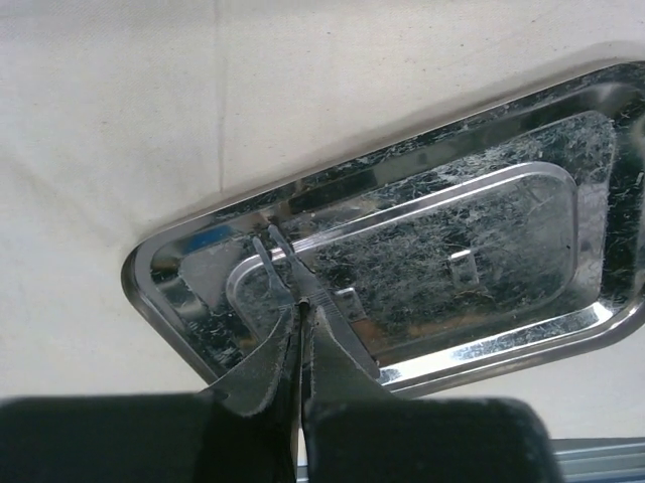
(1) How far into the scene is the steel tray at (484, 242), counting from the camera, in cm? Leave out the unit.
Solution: 18.5
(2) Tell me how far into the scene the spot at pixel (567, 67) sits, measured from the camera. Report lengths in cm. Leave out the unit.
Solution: 14.1
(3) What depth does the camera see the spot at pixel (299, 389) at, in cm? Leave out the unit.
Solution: 7.7
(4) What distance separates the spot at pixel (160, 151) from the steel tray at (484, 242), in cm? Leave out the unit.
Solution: 14.7
